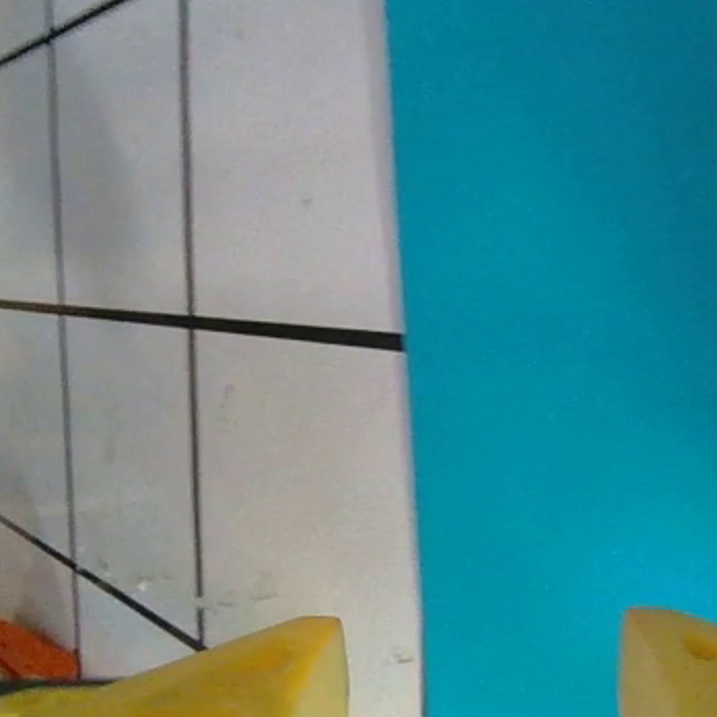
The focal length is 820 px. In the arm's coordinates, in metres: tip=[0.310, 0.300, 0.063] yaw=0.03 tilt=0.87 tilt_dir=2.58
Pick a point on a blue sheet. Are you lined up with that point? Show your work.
Blue sheet: pixel (641, 89)
Where the gripper would land, going straight down: (695, 565)
Gap right in the picture ≈ -0.007 m
Gap up in the picture ≈ 0.075 m
Picture right, in the arm's axes = (cos(yaw), sin(yaw)) = (cos(0.03), sin(0.03)) = (1.000, 0.030)
Picture up, in the arm's axes = (-sin(yaw), cos(yaw)) = (-0.030, 1.000)
Move = gap right × picture right + gap up × picture up = -0.007 × (1.000, 0.030) + 0.075 × (-0.030, 1.000) = (-0.009, 0.075) m
Goal = tip + move = (0.310, 0.300) + (-0.009, 0.075) = (0.301, 0.375) m
Distance to move = √((-0.009)² + 0.075²) = 0.076 m
Lined up (within 0.02 m)? 0.076 ≥ 0.02, so no
